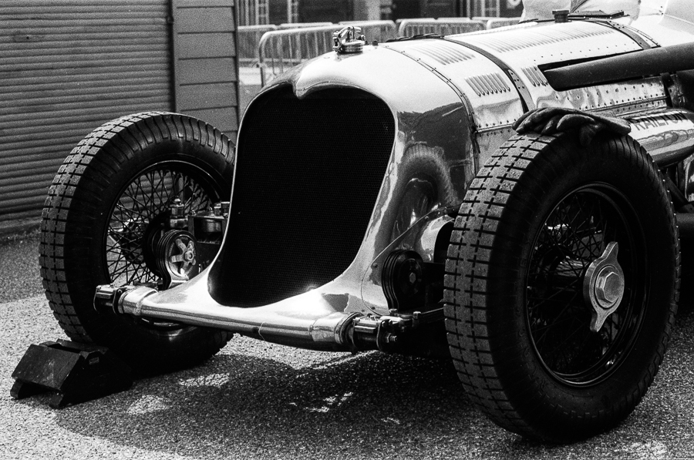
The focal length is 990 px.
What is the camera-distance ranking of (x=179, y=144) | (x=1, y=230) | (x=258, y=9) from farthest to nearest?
(x=258, y=9) → (x=1, y=230) → (x=179, y=144)

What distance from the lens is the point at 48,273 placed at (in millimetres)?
4238

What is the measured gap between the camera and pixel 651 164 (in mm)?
3678

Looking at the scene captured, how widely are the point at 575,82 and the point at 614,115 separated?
31cm

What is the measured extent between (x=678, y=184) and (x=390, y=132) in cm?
175

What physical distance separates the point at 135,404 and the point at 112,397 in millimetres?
140

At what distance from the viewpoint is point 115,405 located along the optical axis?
4.12 m

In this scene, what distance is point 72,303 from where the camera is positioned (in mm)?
4207

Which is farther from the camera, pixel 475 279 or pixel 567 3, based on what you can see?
pixel 567 3

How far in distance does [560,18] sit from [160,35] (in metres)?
4.86

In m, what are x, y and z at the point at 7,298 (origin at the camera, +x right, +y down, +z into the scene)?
(-2.06, 0.42, 6.04)

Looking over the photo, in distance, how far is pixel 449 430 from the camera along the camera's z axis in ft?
12.2

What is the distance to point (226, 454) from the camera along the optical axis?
356 centimetres

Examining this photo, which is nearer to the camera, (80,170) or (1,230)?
(80,170)

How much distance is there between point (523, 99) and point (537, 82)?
140mm

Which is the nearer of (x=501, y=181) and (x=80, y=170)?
(x=501, y=181)

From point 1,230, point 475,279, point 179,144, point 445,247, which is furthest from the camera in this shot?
point 1,230

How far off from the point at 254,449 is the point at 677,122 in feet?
8.18

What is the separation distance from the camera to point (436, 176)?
12.7 ft

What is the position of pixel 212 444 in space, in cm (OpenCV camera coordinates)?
(-50, 79, 366)

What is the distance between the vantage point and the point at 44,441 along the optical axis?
3764mm

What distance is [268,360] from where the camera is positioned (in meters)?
4.70

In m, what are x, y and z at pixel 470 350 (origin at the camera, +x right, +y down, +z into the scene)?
(0.40, 0.39, 3.22)
